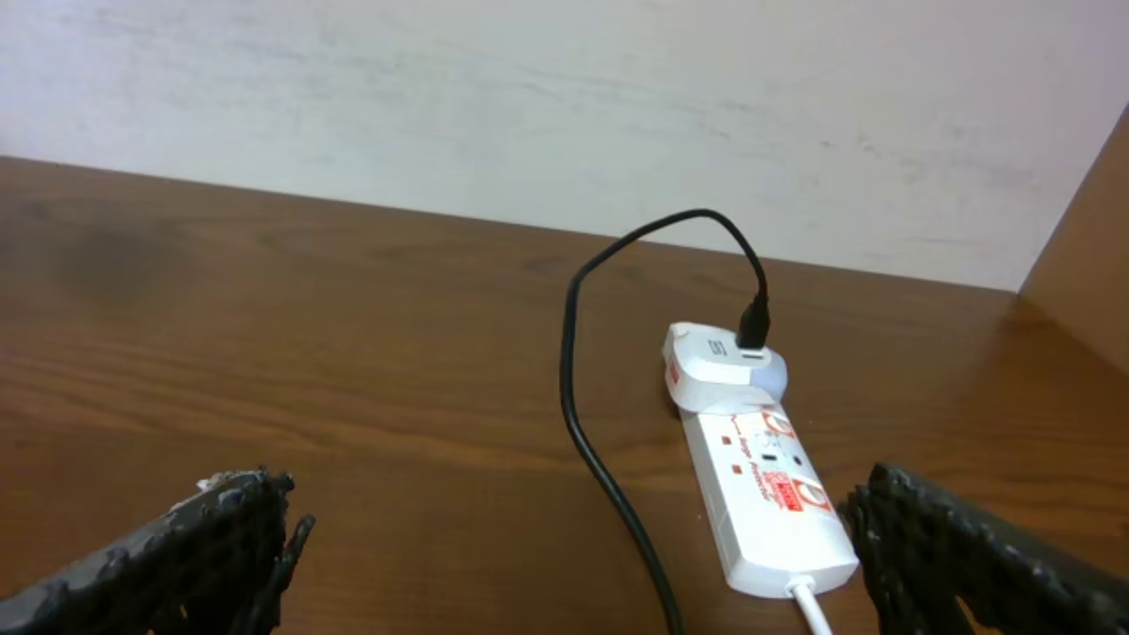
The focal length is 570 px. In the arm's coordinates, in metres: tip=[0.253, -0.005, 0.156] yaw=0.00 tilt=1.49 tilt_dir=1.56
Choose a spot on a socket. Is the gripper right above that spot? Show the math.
Socket: pixel (761, 477)
Going straight down, the gripper lands: below the image
Gap right in the image ≈ 0.121 m
Gap up in the image ≈ 0.154 m
Image right, in the arm's axes = (cos(yaw), sin(yaw)) = (cos(0.00), sin(0.00)) = (1.000, 0.000)
Image up, in the arm's axes = (-sin(yaw), cos(yaw)) = (0.000, 1.000)
Move = gap right · image right + gap up · image up = 0.121 · (1.000, 0.000) + 0.154 · (0.000, 1.000) = (0.121, 0.154) m
New position = tip + move = (0.253, -0.005) + (0.121, 0.154) = (0.374, 0.149) m
Length of the move = √(0.121² + 0.154²) = 0.196 m
Lined up (within 0.02 m)? 0.196 ≥ 0.02, so no
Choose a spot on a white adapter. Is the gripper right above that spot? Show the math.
White adapter: pixel (717, 360)
Going straight down, the gripper lands: below the image
Gap right in the image ≈ 0.105 m
Gap up in the image ≈ 0.218 m
Image right, in the arm's axes = (cos(yaw), sin(yaw)) = (cos(0.00), sin(0.00)) = (1.000, 0.000)
Image up, in the arm's axes = (-sin(yaw), cos(yaw)) = (0.000, 1.000)
Move = gap right · image right + gap up · image up = 0.105 · (1.000, 0.000) + 0.218 · (0.000, 1.000) = (0.105, 0.218) m
New position = tip + move = (0.253, -0.005) + (0.105, 0.218) = (0.358, 0.213) m
Length of the move = √(0.105² + 0.218²) = 0.242 m
Lined up (within 0.02 m)? 0.242 ≥ 0.02, so no
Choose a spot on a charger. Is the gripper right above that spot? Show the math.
Charger: pixel (754, 325)
Going straight down, the gripper lands: below the image
Gap right in the image ≈ 0.127 m
Gap up in the image ≈ 0.233 m
Image right, in the arm's axes = (cos(yaw), sin(yaw)) = (cos(0.00), sin(0.00)) = (1.000, 0.000)
Image up, in the arm's axes = (-sin(yaw), cos(yaw)) = (0.000, 1.000)
Move = gap right · image right + gap up · image up = 0.127 · (1.000, 0.000) + 0.233 · (0.000, 1.000) = (0.127, 0.233) m
New position = tip + move = (0.253, -0.005) + (0.127, 0.233) = (0.380, 0.228) m
Length of the move = √(0.127² + 0.233²) = 0.265 m
Lined up (within 0.02 m)? 0.265 ≥ 0.02, so no
